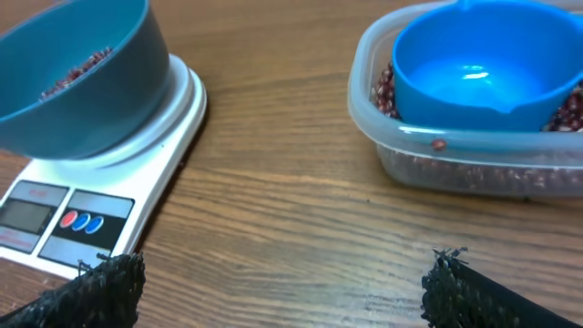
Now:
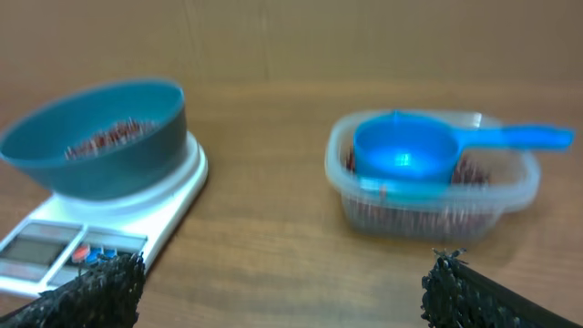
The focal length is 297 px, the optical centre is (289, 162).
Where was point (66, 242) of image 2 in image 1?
[54, 208]
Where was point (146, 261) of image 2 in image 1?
[135, 229]
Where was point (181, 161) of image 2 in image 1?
[170, 96]
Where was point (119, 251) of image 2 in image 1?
[107, 220]
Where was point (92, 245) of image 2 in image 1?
[79, 211]
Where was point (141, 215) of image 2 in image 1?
[128, 171]
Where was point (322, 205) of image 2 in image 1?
[350, 145]
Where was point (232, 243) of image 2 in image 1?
[236, 201]
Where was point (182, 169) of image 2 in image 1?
[172, 107]
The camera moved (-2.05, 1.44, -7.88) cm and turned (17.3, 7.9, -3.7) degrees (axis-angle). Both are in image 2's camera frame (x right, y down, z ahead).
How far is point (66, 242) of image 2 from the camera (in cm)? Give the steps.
In image 1: (54, 208)
Lens distortion: small
With the camera's turn undone = (54, 208) rotated by (-17.3, -7.9, 3.7) degrees = (-58, 301)
Disparity in x = -58 − 66 = -124 px
Pixels from centre = -58 − 289 = -347 px
Depth = (focal length × move right − pixels from centre × move ahead) / disparity = (297 × (-2.05) − (-347) × (-7.88)) / (-124) = (-608.85 − 2734.36) / (-124) = -3343.21 / (-124) = 27.0 cm
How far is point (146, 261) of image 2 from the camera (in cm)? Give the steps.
In image 1: (135, 229)
Lens distortion: small
With the camera's turn undone = (135, 229) rotated by (-17.3, -7.9, 3.7) degrees = (45, 331)
Disparity in x = 45 − 146 = -101 px
Pixels from centre = 45 − 289 = -244 px
Depth = (focal length × move right − pixels from centre × move ahead) / disparity = (297 × (-2.05) − (-244) × (-7.88)) / (-101) = (-608.85 − 1922.72) / (-101) = -2531.57 / (-101) = 25.1 cm
